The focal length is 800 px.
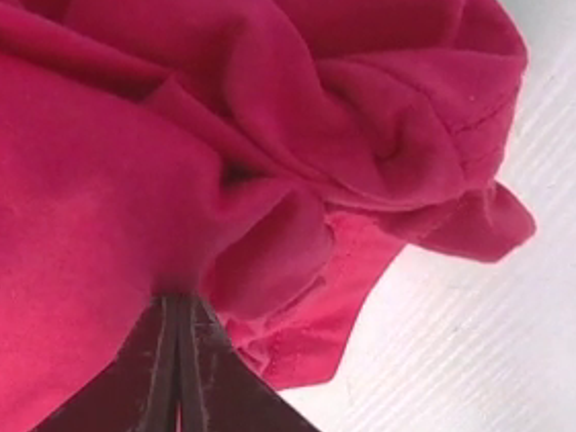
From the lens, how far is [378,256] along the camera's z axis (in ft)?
0.682

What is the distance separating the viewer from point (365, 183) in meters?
0.144

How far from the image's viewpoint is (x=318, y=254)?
15.1cm

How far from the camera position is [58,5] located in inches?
6.06

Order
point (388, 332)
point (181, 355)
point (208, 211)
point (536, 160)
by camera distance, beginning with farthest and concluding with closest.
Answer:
point (388, 332)
point (536, 160)
point (208, 211)
point (181, 355)

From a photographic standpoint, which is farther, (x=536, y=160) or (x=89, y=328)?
(x=536, y=160)

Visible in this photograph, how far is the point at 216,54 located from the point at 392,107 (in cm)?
3.4

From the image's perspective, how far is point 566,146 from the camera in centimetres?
21.9

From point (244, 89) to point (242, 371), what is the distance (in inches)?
2.24

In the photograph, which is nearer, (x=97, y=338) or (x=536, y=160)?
(x=97, y=338)

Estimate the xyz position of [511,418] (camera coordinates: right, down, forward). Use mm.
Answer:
(78, 72, 290)

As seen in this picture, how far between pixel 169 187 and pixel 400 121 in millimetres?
42

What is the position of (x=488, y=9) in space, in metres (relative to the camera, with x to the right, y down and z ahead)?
(0.036, -0.037, 0.148)

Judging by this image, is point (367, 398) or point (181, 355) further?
point (367, 398)

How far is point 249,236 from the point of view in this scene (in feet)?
0.483

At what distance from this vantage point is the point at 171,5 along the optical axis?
14.6 cm

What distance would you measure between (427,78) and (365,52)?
0.016 m

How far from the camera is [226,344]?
0.114 metres

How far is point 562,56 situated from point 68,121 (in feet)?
0.416

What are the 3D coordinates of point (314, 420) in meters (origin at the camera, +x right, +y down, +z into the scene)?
(0.010, 0.077, 0.301)

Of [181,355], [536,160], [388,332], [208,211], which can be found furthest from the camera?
[388,332]

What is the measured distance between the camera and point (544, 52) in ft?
0.666

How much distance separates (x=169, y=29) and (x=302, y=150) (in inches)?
1.34
